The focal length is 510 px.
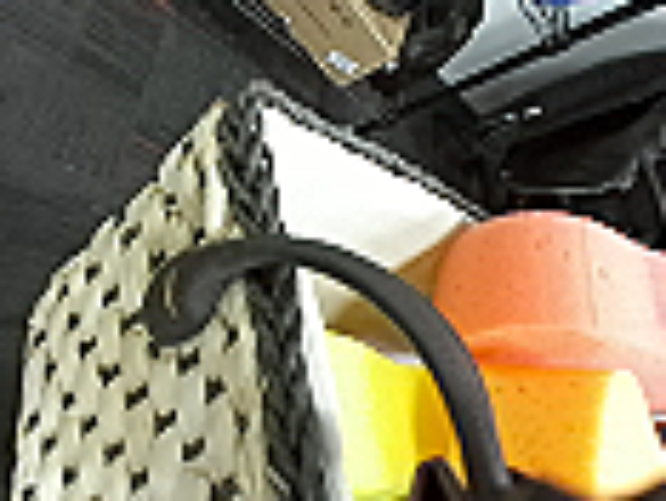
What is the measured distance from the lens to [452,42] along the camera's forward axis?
0.973m

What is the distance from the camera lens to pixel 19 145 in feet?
2.602

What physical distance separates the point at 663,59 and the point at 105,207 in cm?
111.1

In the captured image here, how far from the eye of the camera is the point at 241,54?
114.0 cm

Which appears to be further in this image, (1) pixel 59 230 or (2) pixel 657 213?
(2) pixel 657 213

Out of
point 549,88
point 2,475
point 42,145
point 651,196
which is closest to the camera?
point 2,475

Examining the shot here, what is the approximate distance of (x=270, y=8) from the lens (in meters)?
0.971

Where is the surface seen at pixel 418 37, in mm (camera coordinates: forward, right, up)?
(1029, 173, 430)

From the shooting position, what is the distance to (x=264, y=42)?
119.5 centimetres

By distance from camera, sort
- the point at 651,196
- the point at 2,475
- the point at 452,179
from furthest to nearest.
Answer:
1. the point at 452,179
2. the point at 651,196
3. the point at 2,475

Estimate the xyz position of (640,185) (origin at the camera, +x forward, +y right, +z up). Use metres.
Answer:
(0.978, 0.610, 0.130)

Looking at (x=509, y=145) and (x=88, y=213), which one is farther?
(x=509, y=145)

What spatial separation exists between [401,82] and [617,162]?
50.2 centimetres

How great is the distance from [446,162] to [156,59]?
997 millimetres

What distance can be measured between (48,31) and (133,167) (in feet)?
0.799

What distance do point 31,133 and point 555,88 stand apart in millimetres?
1067

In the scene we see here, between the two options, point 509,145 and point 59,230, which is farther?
point 509,145

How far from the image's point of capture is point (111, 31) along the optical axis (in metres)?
0.932

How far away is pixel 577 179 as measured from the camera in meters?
1.132

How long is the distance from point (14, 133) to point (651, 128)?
1.164 metres

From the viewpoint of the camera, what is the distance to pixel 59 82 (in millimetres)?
853

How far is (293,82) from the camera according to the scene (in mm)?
1241

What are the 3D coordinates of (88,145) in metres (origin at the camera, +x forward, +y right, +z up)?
(0.866, -0.400, 0.173)
